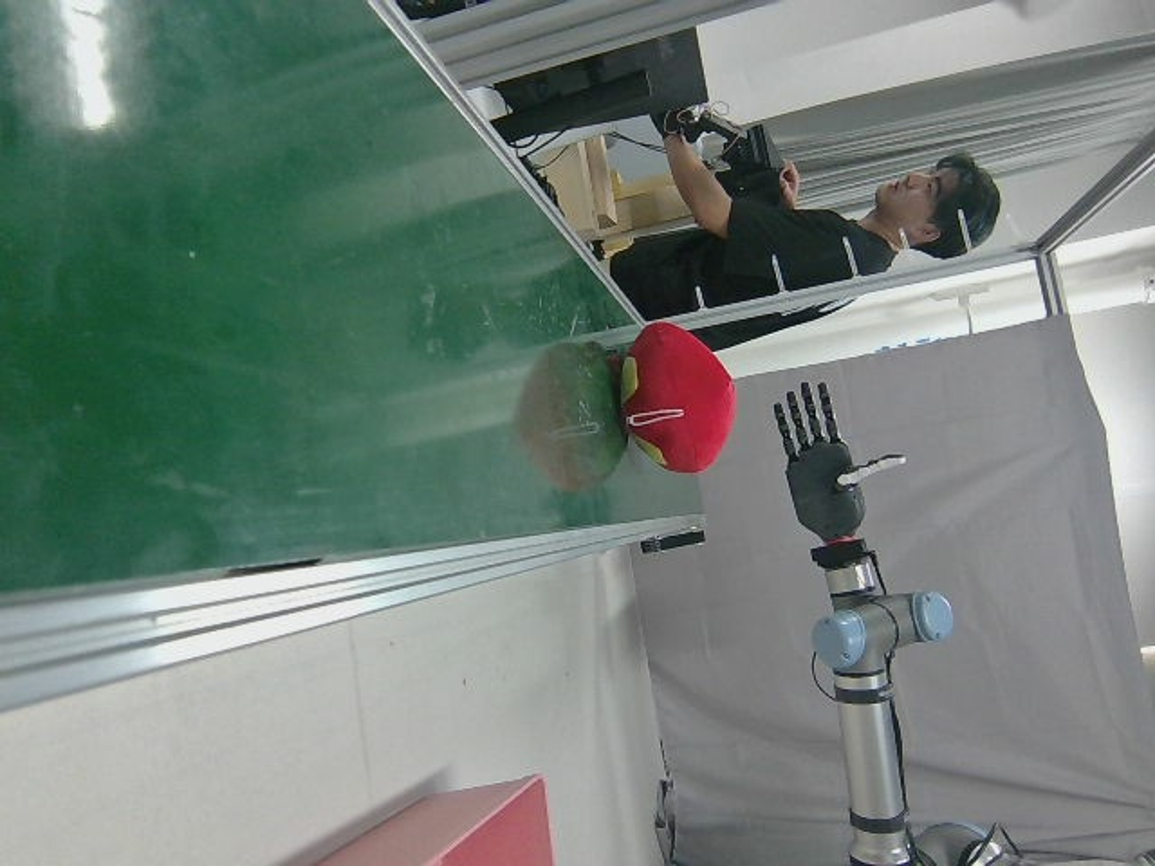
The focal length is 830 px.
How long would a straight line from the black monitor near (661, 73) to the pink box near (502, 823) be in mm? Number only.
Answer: 1112
